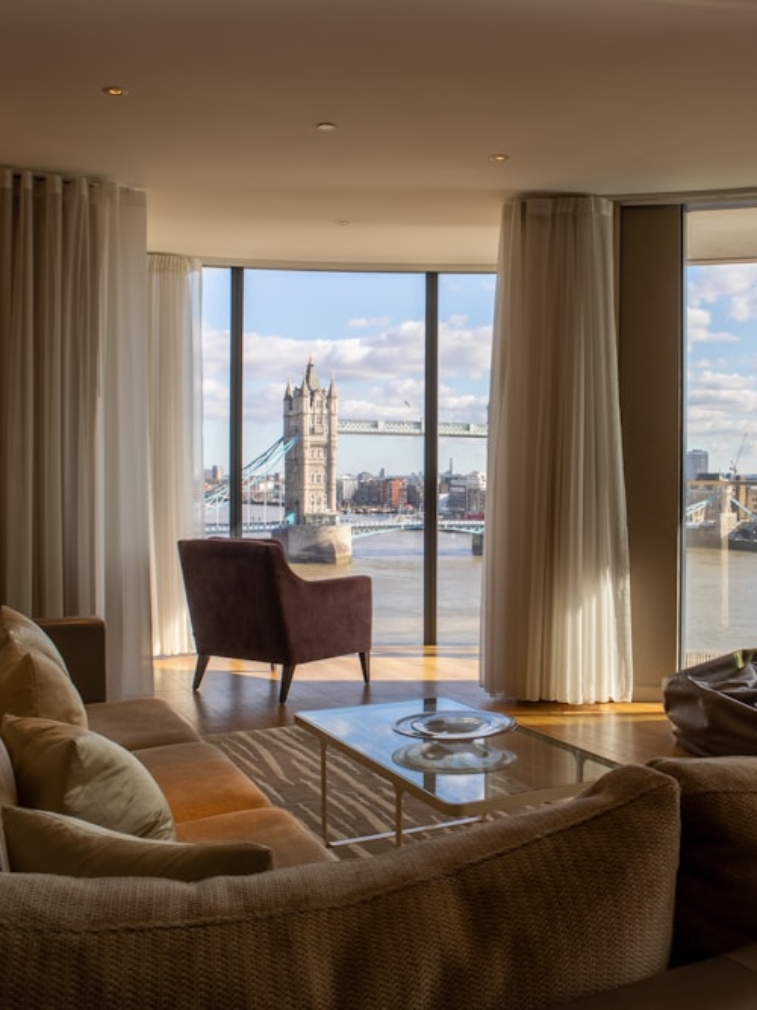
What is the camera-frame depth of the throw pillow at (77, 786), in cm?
164.5
